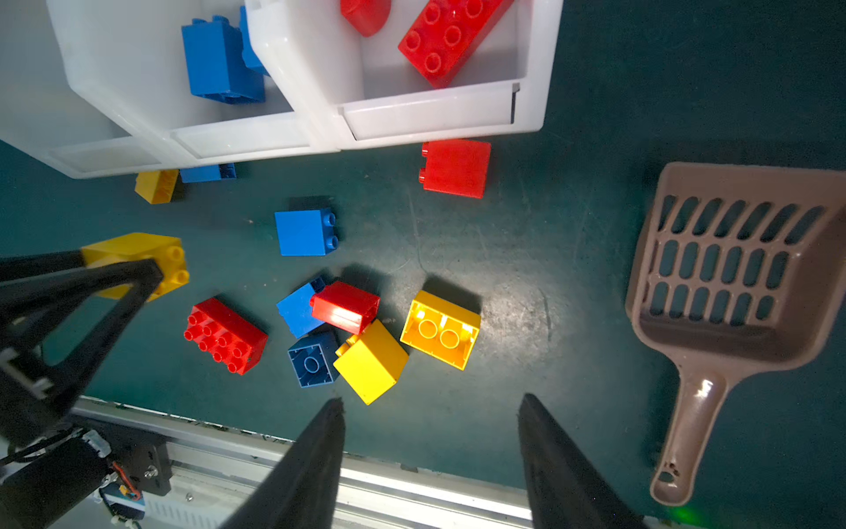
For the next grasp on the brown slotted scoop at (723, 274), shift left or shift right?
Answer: Right.
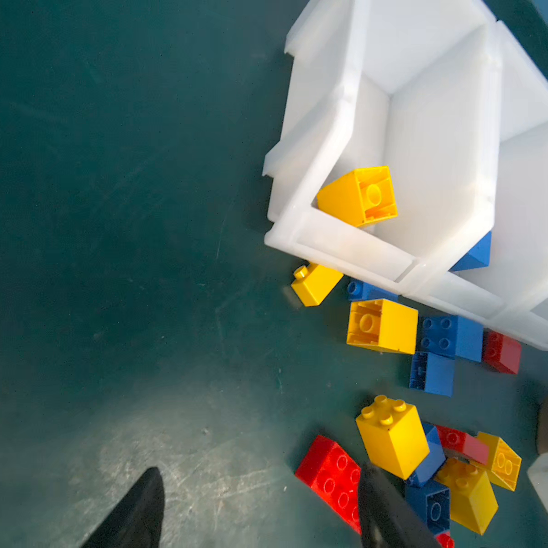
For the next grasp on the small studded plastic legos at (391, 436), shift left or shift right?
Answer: Right.
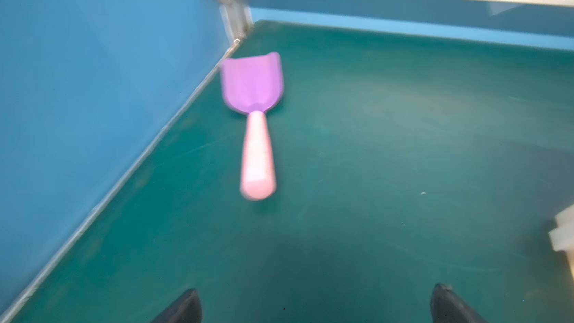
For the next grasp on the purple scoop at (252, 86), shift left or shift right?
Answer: Left.
